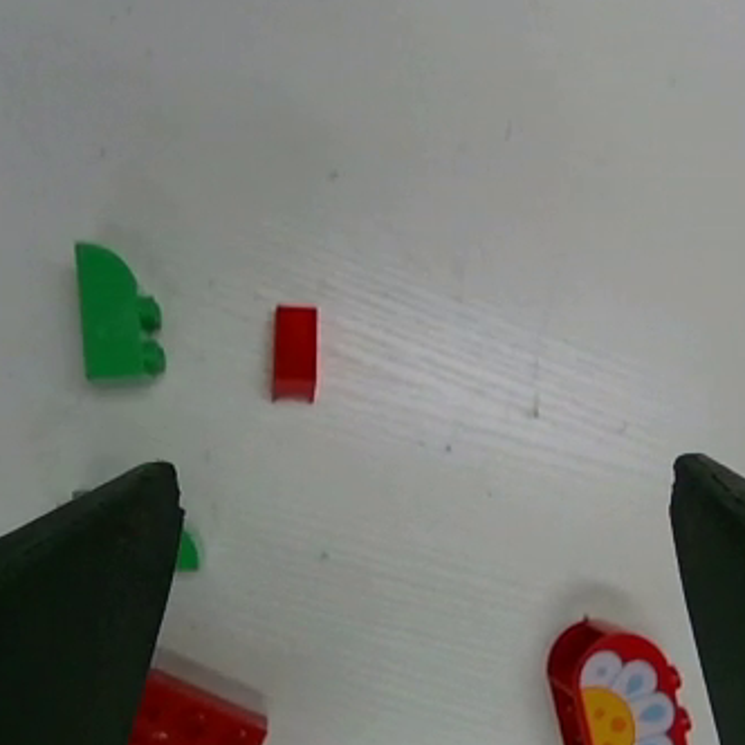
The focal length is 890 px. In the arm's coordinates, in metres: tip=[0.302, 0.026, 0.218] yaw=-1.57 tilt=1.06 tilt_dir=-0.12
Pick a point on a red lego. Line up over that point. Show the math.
Red lego: at (194, 743)
Where the gripper would land: (338, 503)
Offset right in the image ~ -0.049 m
Offset up in the image ~ -0.080 m
Image right, in the arm's axes = (cos(yaw), sin(yaw)) = (cos(-1.57), sin(-1.57)) = (0.001, -1.000)
Image up, in the arm's axes = (-sin(yaw), cos(yaw)) = (1.000, 0.001)
Move = offset right * image right + offset up * image up = -0.049 * (0.001, -1.000) + (-0.080) * (1.000, 0.001) = (-0.080, 0.049) m
Target = tip + move = (0.302, 0.026) + (-0.080, 0.049) = (0.222, 0.075) m
Distance to move = sqrt((-0.080)**2 + 0.049**2) = 0.094 m
Lined up to begin with (within 0.02 m)? 0.094 >= 0.02, so no
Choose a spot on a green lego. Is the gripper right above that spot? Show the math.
Green lego: at (120, 313)
Where the gripper would land: (338, 503)
Offset right in the image ~ -0.077 m
Offset up in the image ~ 0.063 m
Image right, in the arm's axes = (cos(yaw), sin(yaw)) = (cos(-1.57), sin(-1.57)) = (0.001, -1.000)
Image up, in the arm's axes = (-sin(yaw), cos(yaw)) = (1.000, 0.001)
Move = offset right * image right + offset up * image up = -0.077 * (0.001, -1.000) + 0.063 * (1.000, 0.001) = (0.063, 0.077) m
Target = tip + move = (0.302, 0.026) + (0.063, 0.077) = (0.365, 0.103) m
Distance to move = sqrt(0.063**2 + 0.077**2) = 0.099 m
Lined up (within 0.02 m)? 0.099 >= 0.02, so no
